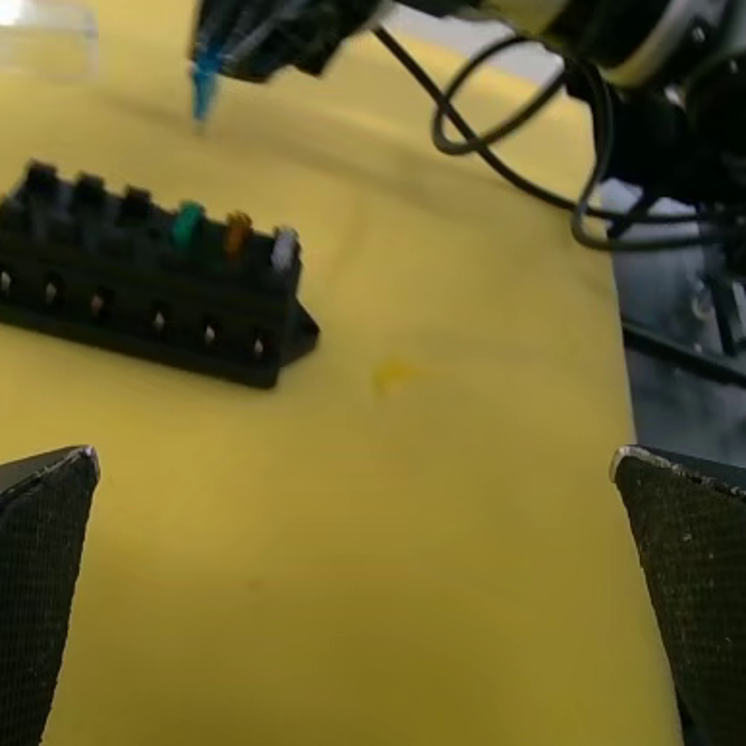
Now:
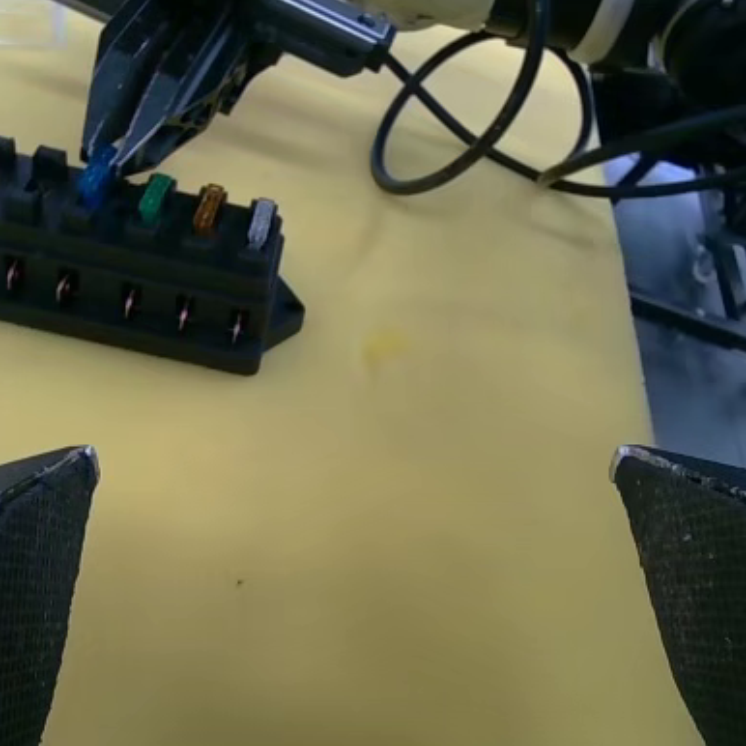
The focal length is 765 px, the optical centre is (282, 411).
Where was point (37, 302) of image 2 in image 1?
[75, 317]
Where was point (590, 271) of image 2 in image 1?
[589, 304]
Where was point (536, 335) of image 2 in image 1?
[536, 363]
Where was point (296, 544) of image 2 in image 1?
[311, 547]
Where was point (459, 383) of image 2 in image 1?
[463, 405]
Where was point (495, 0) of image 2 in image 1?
moved
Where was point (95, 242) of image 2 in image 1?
[131, 263]
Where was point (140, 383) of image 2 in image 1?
[167, 395]
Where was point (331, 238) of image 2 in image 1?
[346, 266]
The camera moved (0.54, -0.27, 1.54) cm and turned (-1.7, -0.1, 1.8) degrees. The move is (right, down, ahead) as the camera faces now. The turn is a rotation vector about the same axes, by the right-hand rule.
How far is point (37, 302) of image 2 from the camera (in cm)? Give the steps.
In image 1: (75, 317)
Lens distortion: small
Without the rotation = (75, 317) rotated by (1.7, 0.1, -1.8) degrees = (72, 300)
Shift in x = 72 - 37 = 35 px
Pixels from centre = 72 - 282 = -210 px
Depth = (focal length × move right - pixels from centre × move ahead) / shift = (765 × 0.54 - (-210) × 1.54) / 35 = (413.1 - (-323.4)) / 35 = 736.5 / 35 = 21.0 cm
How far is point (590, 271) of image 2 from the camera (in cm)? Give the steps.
In image 1: (589, 304)
Lens distortion: small
Without the rotation = (589, 304) rotated by (1.7, 0.1, -1.8) degrees = (588, 271)
Shift in x = 588 - 590 = -2 px, too small to triangulate
Depth ≈ 30.6 cm
